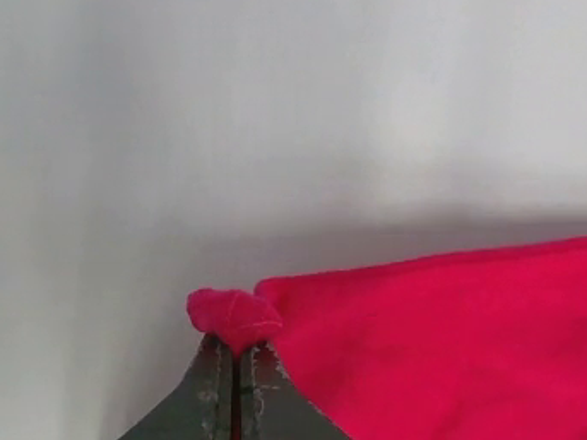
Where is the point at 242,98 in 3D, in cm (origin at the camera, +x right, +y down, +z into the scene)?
(-1.3, -2.9, 16.5)

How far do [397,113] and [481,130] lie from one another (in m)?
0.022

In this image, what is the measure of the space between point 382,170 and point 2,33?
0.320ft

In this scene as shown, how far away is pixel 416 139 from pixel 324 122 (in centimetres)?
2.4

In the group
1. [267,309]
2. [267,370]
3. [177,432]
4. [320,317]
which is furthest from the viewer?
[320,317]

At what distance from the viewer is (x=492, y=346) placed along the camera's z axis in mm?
175

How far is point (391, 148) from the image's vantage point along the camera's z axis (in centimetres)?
17.2

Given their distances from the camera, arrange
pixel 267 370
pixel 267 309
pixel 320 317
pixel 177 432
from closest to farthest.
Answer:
pixel 177 432 → pixel 267 370 → pixel 267 309 → pixel 320 317

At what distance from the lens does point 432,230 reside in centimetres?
17.7

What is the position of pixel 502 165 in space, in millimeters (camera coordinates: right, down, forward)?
(53, -14, 176)

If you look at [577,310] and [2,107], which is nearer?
[2,107]

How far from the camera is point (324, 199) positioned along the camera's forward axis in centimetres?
17.2

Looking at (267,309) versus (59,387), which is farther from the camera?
(59,387)

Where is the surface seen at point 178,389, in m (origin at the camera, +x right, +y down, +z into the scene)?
(-0.018, 0.027, 0.104)

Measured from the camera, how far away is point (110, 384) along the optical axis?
17.3 cm

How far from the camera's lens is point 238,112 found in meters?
0.166

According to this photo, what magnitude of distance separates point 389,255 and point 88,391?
0.087 meters

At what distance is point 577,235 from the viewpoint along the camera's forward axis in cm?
18.2

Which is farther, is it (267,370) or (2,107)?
(2,107)

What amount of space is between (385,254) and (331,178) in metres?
0.025

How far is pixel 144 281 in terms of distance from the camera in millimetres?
170

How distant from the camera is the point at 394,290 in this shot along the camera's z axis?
6.64 inches
